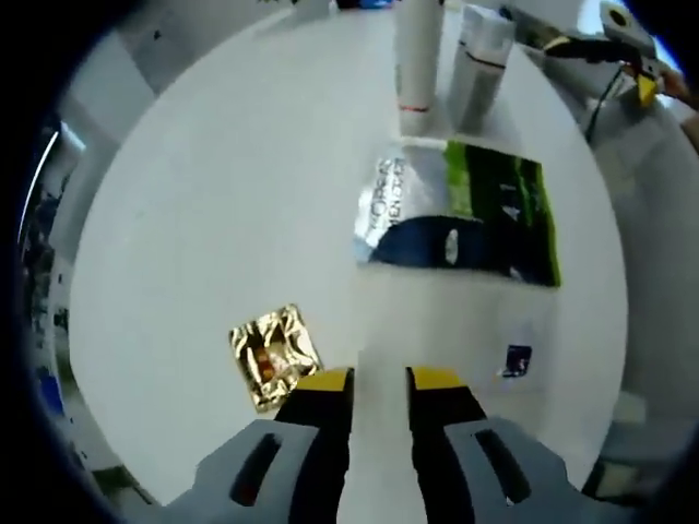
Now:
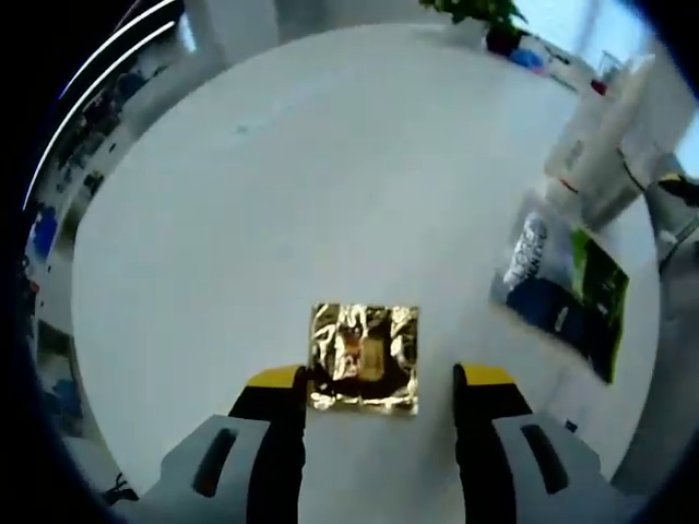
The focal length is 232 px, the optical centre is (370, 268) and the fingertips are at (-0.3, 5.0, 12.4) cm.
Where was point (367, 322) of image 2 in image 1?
[267, 333]
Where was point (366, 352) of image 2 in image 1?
[273, 355]
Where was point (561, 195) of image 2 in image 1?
[410, 121]
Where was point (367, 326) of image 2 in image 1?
[268, 336]
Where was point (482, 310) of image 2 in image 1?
[356, 277]
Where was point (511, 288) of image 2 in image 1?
[374, 244]
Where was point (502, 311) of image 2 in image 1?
[380, 269]
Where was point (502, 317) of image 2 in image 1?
[383, 273]
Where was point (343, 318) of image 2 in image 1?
[247, 337]
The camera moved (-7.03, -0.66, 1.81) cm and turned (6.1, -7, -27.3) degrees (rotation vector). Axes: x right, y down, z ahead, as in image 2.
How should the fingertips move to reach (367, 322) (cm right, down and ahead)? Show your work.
In image 1: (267, 333)
Lens distortion: too large to triangulate
Depth ≈ 13.2 cm
Right of the camera = (x - centre x) · depth / focal length = (367 - 370) · 13.2 / 232 = -0.2 cm
Down from the camera = (y - centre y) · depth / focal length = (322 - 268) · 13.2 / 232 = 3.1 cm
Offset = (right, down, depth) - fingertips = (-0.2, 3.1, 13.2) - (-0.3, 5.0, 12.4) = (0.1, -1.9, 0.8) cm
Between the fingers? no
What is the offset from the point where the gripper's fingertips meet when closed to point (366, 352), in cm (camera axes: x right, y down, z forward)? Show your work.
In image 1: (273, 355)
Lens distortion: too large to triangulate
Depth ≈ 12.5 cm
Right of the camera ≈ -0.2 cm
Down from the camera ≈ 4.7 cm
Offset = (right, down, depth) - fingertips = (-0.2, 4.7, 12.5) - (-0.3, 5.0, 12.4) = (0.1, -0.3, 0.1) cm
Between the fingers? yes
